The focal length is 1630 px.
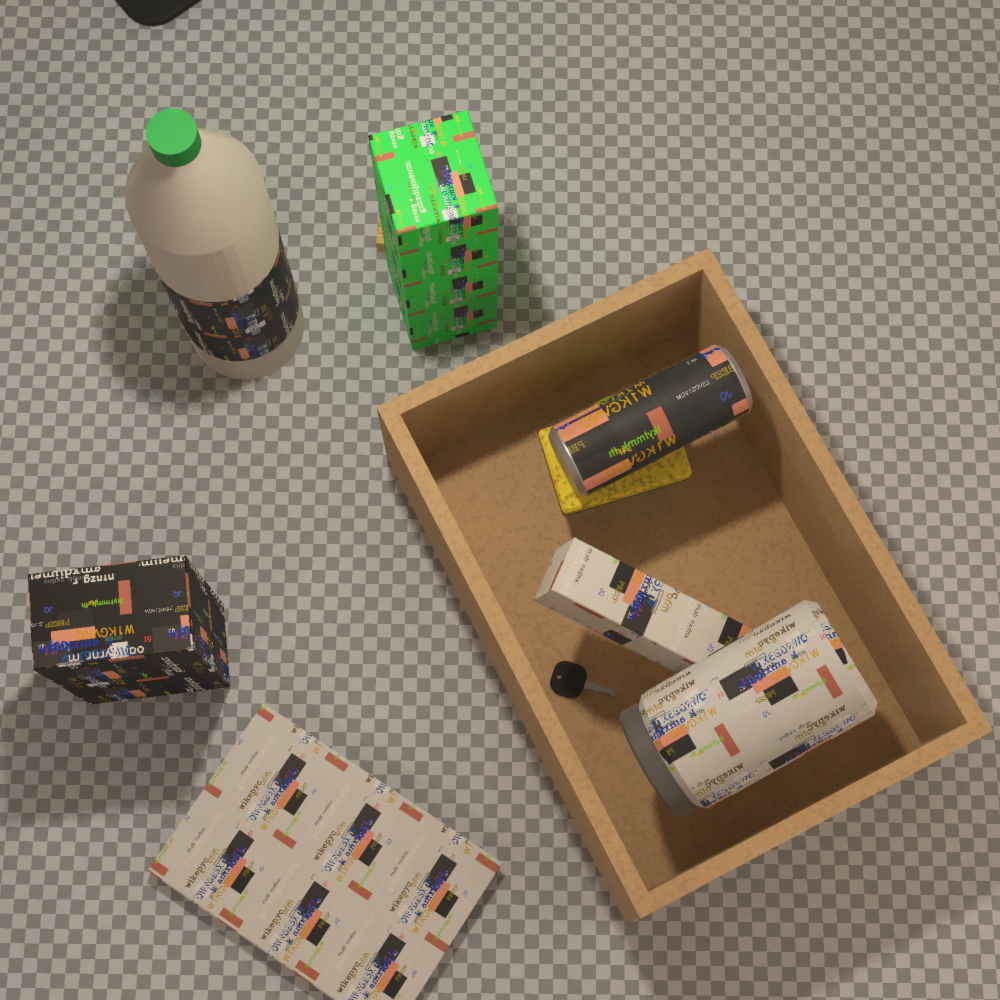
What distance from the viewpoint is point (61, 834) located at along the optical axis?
3.787 feet

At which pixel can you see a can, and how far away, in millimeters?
(651, 419), 1091 millimeters

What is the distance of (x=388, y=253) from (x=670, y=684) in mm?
390

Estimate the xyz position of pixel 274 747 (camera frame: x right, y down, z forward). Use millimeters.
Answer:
(-160, 176, 1157)

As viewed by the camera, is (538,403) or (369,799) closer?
(369,799)

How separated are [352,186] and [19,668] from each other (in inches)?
17.67

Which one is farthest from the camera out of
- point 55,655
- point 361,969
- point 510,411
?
point 510,411

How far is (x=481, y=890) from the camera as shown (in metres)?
1.132

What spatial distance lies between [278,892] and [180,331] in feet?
1.412

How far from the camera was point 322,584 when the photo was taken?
120.3 centimetres

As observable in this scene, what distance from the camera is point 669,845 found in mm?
1152

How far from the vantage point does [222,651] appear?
45.78 inches

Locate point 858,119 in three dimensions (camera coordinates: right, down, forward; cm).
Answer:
(28.7, -30.5, 130.5)

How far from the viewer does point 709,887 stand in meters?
1.148

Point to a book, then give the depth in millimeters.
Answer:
[324, 865], 1136 millimeters

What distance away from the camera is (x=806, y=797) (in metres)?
1.161

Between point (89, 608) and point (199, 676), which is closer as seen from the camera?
point (89, 608)

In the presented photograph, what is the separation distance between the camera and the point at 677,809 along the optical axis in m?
1.043

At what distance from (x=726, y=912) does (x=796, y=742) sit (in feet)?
0.598
